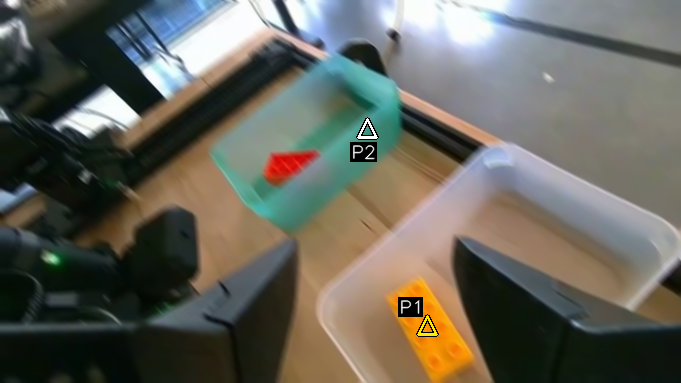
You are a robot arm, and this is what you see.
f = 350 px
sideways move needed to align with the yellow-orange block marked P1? 4.5 cm right
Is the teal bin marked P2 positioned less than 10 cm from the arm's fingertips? nope
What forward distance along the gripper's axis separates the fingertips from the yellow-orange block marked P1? 9.6 cm
